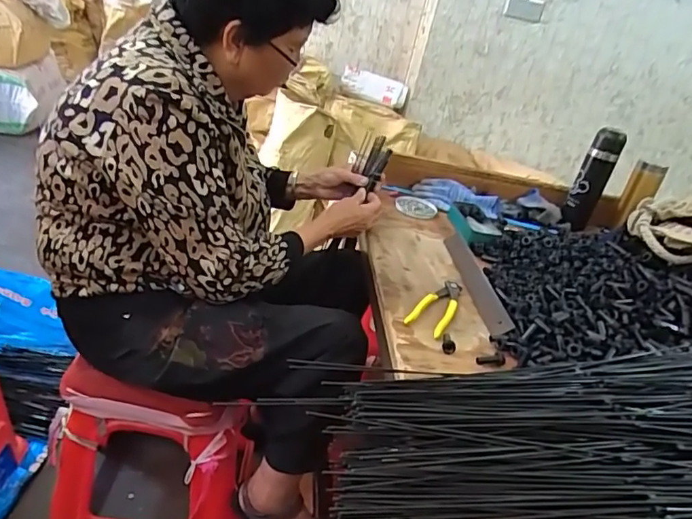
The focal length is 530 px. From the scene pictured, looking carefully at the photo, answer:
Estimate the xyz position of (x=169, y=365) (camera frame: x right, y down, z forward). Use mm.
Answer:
(-264, 159, 788)

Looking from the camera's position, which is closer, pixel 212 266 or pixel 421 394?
pixel 421 394

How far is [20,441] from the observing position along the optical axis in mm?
1239

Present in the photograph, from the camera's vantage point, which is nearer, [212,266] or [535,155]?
[212,266]

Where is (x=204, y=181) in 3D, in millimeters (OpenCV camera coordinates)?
(-202, -111, 752)

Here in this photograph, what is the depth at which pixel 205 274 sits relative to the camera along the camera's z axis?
78.8cm

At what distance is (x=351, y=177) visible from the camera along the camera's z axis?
1042 millimetres

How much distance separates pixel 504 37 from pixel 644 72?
24.60 inches

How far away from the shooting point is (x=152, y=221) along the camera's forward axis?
2.476 feet

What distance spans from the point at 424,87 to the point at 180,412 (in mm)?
2219

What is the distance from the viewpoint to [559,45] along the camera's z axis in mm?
2469

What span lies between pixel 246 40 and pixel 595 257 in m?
0.706

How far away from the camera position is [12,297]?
1610 mm

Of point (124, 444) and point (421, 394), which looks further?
point (124, 444)

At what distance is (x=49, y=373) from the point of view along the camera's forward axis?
1.445 meters

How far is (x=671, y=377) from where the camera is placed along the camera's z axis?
2.293ft

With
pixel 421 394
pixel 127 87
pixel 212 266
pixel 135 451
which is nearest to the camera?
pixel 421 394

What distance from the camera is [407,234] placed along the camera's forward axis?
1.052 meters

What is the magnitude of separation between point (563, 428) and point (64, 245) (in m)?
0.733

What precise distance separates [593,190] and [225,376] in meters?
0.880

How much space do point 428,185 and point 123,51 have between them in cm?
69.2

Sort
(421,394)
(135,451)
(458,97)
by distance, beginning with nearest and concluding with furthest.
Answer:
1. (421,394)
2. (135,451)
3. (458,97)

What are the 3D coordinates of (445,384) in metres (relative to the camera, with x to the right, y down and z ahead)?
(0.116, 0.147, 0.631)
